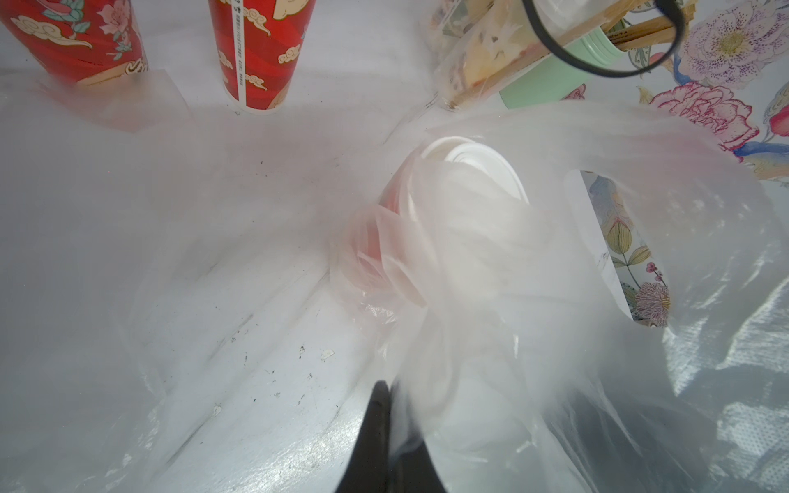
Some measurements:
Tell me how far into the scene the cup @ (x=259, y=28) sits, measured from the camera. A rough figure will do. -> 19 cm
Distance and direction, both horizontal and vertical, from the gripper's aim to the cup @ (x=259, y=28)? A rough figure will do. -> left: 9 cm / up: 12 cm
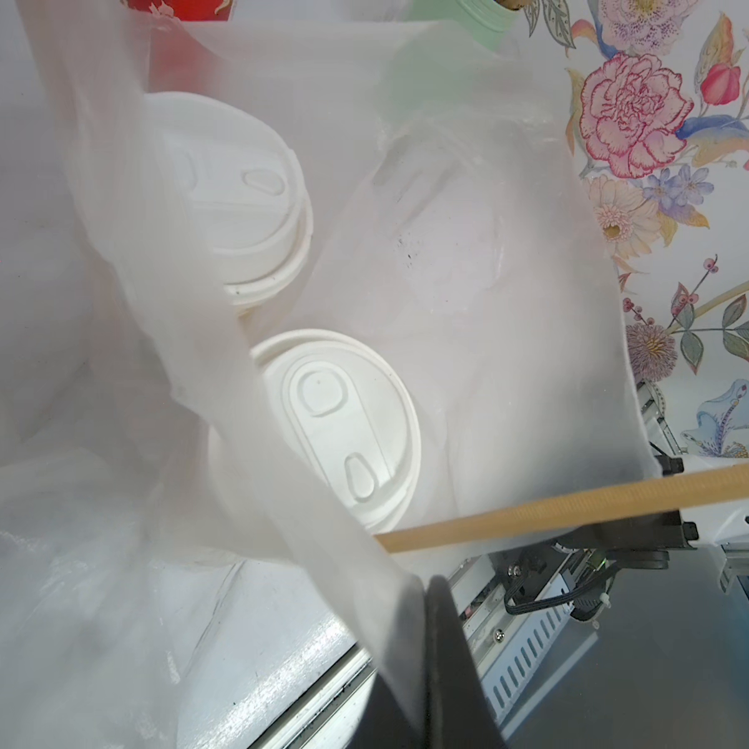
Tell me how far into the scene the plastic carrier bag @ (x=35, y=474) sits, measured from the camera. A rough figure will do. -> 25 cm
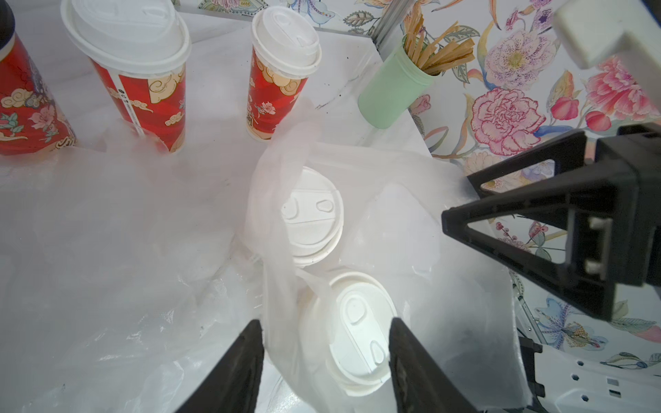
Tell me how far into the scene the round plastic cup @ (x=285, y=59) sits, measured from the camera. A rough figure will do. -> 26 cm
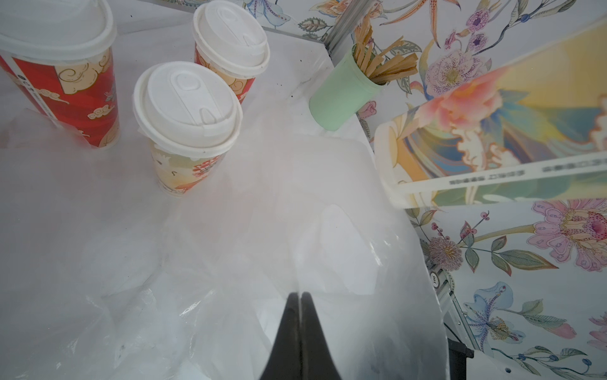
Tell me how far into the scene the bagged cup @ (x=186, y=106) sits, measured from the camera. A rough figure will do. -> 18 cm
